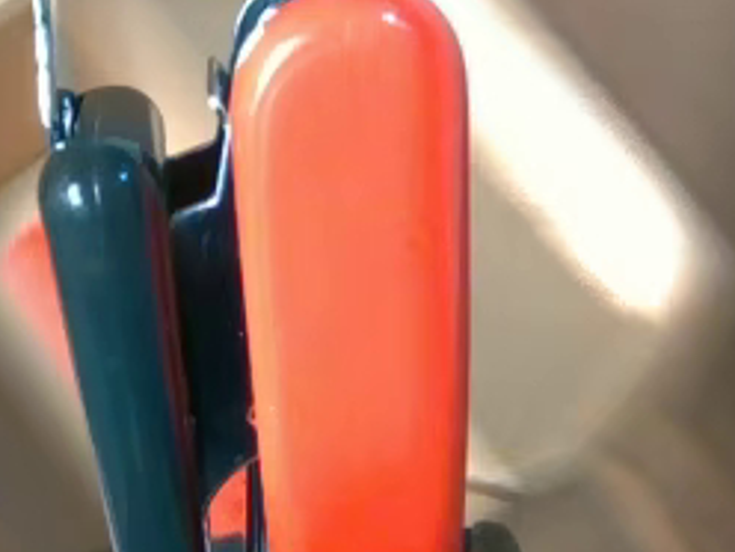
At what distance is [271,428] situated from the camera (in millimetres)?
66

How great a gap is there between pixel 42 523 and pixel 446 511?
292 mm

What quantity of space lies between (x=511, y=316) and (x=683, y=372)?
2.57 inches

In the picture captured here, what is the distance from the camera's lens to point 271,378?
64 millimetres

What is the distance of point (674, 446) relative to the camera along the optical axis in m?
0.35

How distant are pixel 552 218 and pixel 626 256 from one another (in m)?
0.03

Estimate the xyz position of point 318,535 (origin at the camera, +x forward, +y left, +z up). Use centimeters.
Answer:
(6.8, 0.4, -1.8)

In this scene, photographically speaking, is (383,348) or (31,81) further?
(31,81)

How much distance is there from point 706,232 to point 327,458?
0.33 m

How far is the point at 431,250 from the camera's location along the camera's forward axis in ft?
0.20

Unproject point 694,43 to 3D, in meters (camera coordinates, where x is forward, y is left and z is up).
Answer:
(0.383, -0.126, 0.090)

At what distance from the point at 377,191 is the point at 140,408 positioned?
0.02 metres

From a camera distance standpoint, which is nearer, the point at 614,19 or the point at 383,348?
the point at 383,348

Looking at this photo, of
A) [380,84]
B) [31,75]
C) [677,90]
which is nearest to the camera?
[380,84]

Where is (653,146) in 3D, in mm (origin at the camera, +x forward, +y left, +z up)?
(373, -107, 49)

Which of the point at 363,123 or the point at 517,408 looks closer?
the point at 363,123

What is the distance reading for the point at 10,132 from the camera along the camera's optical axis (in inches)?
12.54

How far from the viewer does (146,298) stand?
0.207 feet

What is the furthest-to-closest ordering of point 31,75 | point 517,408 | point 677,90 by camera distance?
point 677,90
point 517,408
point 31,75

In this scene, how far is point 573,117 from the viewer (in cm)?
37.1

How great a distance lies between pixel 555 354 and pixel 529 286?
26 mm

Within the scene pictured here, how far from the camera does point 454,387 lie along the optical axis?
67 millimetres

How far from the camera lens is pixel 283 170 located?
0.06 meters
